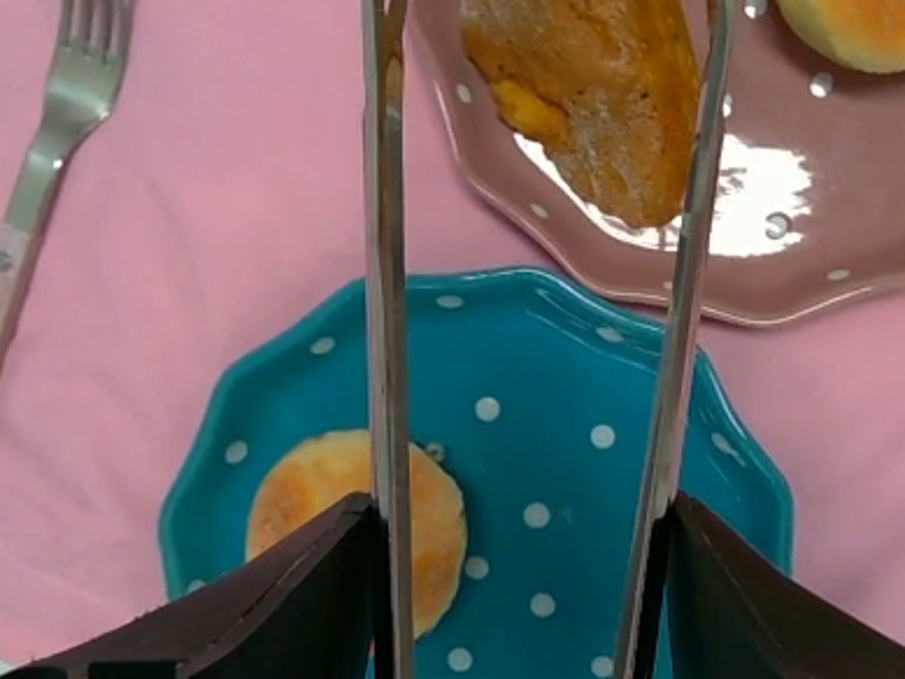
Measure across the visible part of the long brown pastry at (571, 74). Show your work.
Actual size ≈ 5.9 cm
Endpoints: (501, 115), (683, 11)
Size in the image = sqrt((683 - 501)^2 + (115 - 11)^2) = 210 px
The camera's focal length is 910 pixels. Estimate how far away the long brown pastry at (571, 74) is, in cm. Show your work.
Distance from the camera = focal length * actual size / size in the image = 910 * 5.9 / 210 = 25.6 cm
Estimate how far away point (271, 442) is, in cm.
28.9
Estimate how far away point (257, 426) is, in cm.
28.6
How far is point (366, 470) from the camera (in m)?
0.258
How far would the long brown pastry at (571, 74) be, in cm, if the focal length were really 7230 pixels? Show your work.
Distance from the camera = focal length * actual size / size in the image = 7230 * 5.9 / 210 = 203.1 cm
